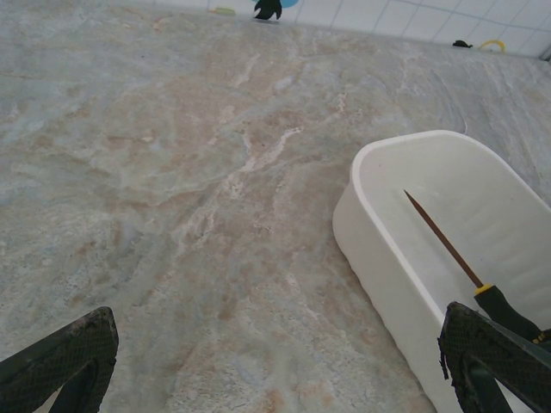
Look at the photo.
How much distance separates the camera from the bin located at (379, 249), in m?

approx. 0.211 m

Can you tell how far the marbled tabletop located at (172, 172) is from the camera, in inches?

approx. 10.6 in

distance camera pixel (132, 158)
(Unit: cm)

approx. 26.7 cm

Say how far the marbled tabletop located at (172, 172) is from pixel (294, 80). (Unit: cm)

approx. 19.6 cm

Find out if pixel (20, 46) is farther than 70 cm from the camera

no

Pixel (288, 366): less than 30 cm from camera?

yes

